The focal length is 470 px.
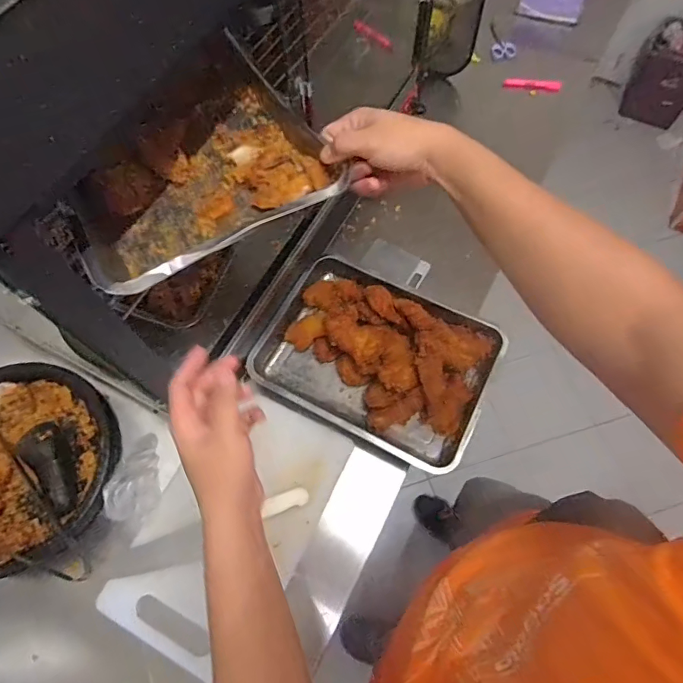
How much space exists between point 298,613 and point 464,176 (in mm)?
639

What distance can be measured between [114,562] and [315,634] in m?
0.368

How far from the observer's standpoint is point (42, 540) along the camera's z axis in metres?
0.715

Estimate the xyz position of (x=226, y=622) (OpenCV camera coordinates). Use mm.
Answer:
(-93, 227, 376)

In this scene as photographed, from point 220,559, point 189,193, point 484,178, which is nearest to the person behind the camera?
point 220,559

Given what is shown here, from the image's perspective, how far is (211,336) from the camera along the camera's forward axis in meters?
0.784

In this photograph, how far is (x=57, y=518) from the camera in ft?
2.314

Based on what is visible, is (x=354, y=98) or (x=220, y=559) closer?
(x=220, y=559)

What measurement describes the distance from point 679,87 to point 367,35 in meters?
1.858

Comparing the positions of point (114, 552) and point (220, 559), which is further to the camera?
point (114, 552)

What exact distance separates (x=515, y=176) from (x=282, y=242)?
46.2cm

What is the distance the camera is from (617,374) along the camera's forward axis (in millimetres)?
378

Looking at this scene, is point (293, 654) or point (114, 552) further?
point (114, 552)

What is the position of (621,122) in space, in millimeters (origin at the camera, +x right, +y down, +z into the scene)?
(1267, -994, 2134)

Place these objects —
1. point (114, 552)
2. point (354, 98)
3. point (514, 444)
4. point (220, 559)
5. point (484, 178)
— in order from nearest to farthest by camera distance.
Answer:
point (220, 559), point (484, 178), point (114, 552), point (354, 98), point (514, 444)

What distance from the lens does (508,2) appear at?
144.7 centimetres

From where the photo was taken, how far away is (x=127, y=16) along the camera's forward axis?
51.2cm

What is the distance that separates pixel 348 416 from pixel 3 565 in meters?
0.555

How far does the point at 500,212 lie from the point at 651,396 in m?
0.201

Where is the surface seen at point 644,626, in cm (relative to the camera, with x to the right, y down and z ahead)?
(15.5, 14.6, 24.1)

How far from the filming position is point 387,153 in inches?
18.51

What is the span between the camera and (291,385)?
845 mm

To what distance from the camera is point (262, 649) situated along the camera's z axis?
38.0 cm
